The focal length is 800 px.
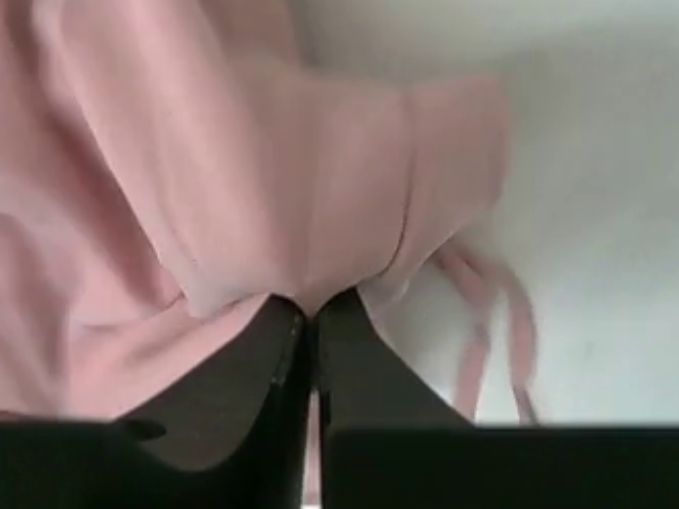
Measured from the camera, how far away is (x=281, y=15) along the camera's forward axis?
24.0cm

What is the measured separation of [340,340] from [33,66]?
0.158 meters

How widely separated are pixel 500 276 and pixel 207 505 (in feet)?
0.865

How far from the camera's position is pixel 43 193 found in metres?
0.226

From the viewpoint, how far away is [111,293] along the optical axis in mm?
236

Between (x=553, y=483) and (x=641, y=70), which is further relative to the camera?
(x=641, y=70)

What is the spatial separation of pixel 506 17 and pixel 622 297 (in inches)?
4.52

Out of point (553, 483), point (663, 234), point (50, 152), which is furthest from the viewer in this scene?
point (663, 234)

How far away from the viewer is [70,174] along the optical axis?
22.8 cm

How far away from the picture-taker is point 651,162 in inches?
10.45

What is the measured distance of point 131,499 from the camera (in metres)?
0.039

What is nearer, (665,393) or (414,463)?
(414,463)

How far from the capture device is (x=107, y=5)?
0.202 m

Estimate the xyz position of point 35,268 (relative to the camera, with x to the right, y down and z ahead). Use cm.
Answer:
(-10.1, 0.4, 26.9)

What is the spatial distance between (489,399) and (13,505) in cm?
31.3

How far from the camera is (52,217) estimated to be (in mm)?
231

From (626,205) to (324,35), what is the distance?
12.0cm

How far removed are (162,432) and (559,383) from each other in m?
0.272

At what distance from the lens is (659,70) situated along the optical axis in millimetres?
248

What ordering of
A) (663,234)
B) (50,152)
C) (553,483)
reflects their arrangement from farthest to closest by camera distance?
(663,234)
(50,152)
(553,483)

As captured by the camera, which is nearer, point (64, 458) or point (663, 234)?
point (64, 458)

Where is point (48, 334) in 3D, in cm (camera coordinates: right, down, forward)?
(-9.8, 2.7, 27.5)

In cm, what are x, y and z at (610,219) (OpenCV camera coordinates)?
(9.5, -1.2, 28.0)
